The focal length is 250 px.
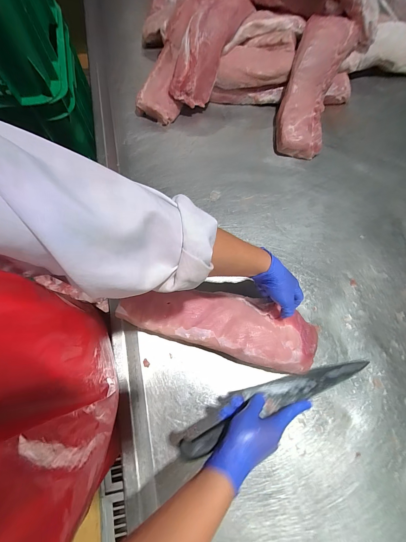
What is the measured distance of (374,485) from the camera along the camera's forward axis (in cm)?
46.9

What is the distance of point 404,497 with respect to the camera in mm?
465

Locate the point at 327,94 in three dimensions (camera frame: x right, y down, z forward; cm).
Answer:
(38.5, -54.5, 77.9)

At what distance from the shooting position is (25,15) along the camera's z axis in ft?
1.45

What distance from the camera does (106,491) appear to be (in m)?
1.13

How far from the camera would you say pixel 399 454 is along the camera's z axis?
19.16 inches

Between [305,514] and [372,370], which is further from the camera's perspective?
[372,370]

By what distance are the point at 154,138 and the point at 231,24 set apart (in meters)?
0.37

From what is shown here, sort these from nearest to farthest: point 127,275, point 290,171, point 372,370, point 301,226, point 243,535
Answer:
point 127,275
point 243,535
point 372,370
point 301,226
point 290,171

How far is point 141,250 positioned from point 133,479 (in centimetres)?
42.0

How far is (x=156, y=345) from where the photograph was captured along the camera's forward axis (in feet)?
1.76

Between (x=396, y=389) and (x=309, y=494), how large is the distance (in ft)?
0.89

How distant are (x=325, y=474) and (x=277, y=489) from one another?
0.10 m

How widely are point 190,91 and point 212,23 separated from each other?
0.16 metres

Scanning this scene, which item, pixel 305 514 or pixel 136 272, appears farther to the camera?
pixel 305 514

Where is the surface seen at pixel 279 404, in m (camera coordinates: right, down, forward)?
(0.126, 0.219, 0.414)

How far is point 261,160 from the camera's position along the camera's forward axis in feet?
2.40

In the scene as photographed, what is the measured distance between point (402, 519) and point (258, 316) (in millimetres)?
437

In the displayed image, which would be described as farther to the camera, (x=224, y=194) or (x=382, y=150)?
(x=382, y=150)

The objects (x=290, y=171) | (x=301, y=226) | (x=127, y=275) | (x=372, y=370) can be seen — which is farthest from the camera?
(x=290, y=171)

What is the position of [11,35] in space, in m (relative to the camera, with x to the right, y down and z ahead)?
(-0.329, -0.405, 0.433)

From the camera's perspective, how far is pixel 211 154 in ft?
2.38

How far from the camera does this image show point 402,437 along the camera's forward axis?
496 millimetres
